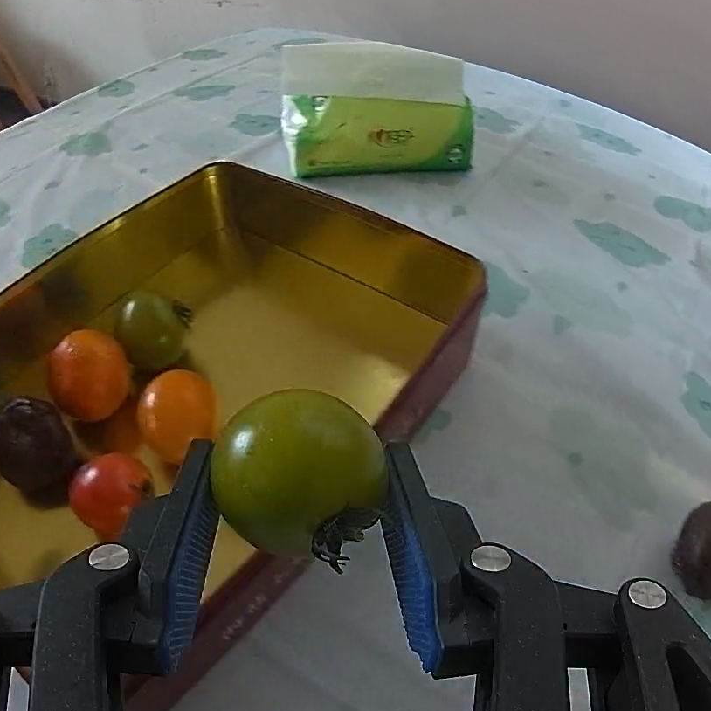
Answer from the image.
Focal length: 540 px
If the red tomato near (107, 486) swapped spots with whatever lies at the centre of the frame, would the red tomato near (107, 486) head right or left?
right
Always grabbing the leftmost remaining item in view, which of the dark wrinkled fruit near (34, 455) or the orange near (180, 400) gets picked second?
the orange
Which direction, right or left as seen by the camera, moves the dark wrinkled fruit near (34, 455) horizontally farther from the green tomato near (296, 463)?
left
Would moving the gripper rightward in the image take it from the orange near (180, 400) toward the green tomato near (296, 463)?
yes
Suppose a sound pulse were emitted from the camera. Which would it hit sooner, the green tomato near (296, 463) or the orange near (180, 400)?
the green tomato
If the red tomato near (107, 486) is the target, which direction of camera turn would correct the aim, right or left?
left
